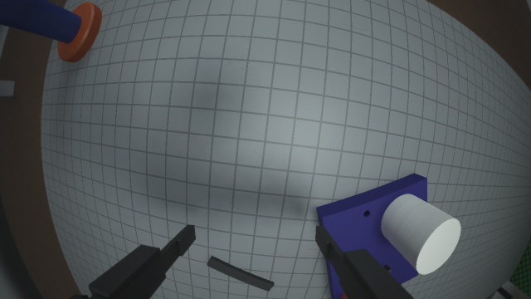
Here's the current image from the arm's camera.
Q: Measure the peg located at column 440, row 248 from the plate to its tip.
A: 2.5 in
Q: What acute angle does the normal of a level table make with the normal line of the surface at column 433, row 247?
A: 0 degrees
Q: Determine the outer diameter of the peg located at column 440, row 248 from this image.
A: 2.1 in
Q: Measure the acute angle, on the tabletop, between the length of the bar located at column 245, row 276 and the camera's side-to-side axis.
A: 29 degrees
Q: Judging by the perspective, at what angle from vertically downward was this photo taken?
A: 7 degrees
